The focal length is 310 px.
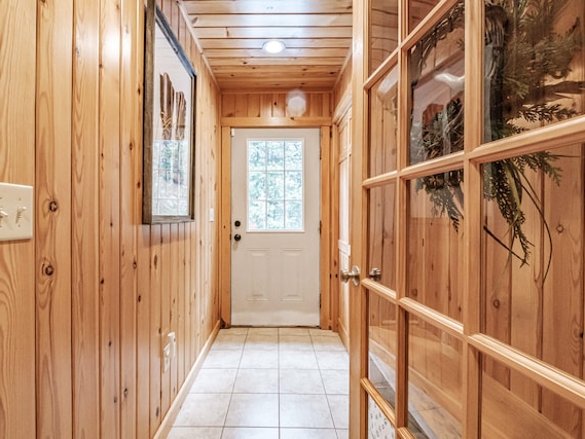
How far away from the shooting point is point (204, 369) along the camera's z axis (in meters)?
2.25

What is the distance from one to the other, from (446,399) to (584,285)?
0.37m

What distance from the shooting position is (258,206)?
3.07 meters

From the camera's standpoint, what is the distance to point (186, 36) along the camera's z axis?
2004 millimetres

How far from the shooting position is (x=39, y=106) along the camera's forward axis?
2.41 feet

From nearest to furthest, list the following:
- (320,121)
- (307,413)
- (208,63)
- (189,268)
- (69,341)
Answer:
(69,341)
(307,413)
(189,268)
(208,63)
(320,121)

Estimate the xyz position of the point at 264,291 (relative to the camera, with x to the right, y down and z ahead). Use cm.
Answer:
(-27, 71, 309)

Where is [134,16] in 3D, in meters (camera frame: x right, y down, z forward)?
(-0.63, -0.80, 1.24)

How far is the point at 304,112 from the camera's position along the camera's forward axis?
3041mm

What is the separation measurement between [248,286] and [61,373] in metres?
2.29

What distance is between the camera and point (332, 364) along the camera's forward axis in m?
2.34

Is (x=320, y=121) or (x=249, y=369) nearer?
(x=249, y=369)

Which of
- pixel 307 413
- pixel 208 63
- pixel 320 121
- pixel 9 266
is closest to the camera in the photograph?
pixel 9 266

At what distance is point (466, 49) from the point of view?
0.57 meters

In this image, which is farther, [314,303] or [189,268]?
[314,303]

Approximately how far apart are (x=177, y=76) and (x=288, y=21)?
842mm

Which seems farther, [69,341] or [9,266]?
[69,341]

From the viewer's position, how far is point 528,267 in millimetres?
520

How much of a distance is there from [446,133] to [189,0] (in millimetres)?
1852

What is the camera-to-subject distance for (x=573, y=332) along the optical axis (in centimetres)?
47

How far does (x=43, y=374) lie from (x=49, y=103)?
65 centimetres

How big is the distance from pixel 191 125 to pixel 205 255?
1040 millimetres

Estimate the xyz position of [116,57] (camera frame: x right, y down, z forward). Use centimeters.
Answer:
(-62, -57, 110)
